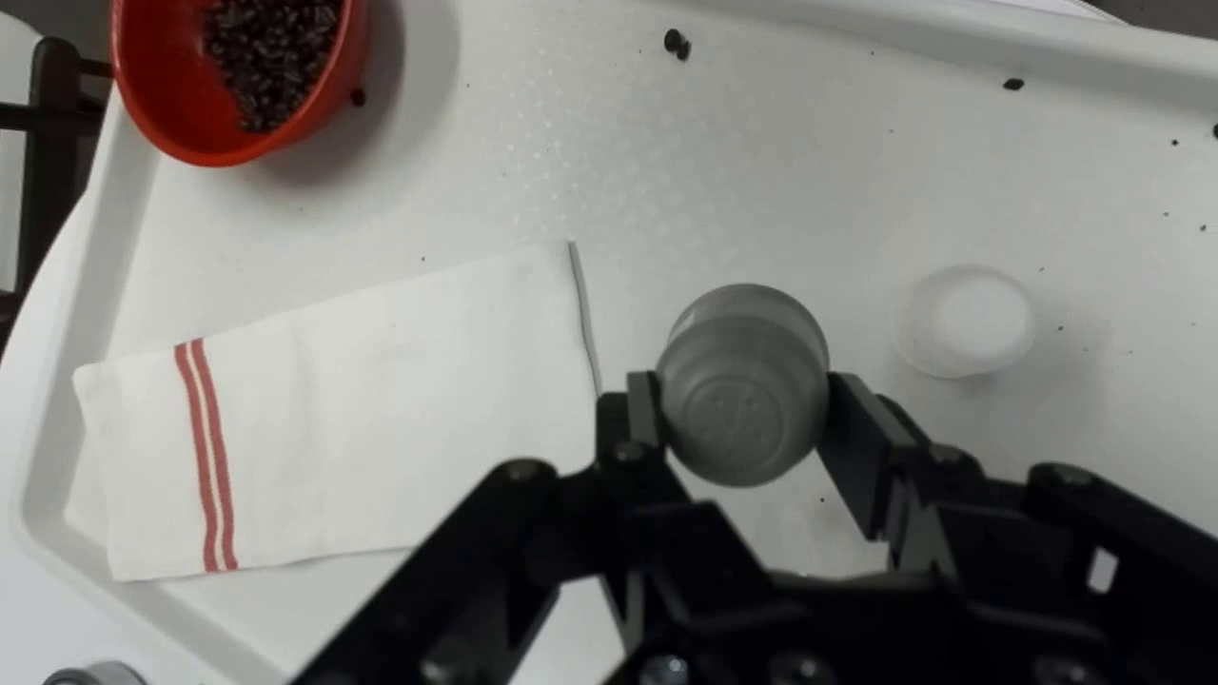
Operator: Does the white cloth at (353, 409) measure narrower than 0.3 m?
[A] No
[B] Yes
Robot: [B] Yes
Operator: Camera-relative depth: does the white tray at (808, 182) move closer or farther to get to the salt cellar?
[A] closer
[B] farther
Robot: [A] closer
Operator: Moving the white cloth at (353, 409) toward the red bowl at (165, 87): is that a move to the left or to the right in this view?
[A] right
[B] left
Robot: [B] left
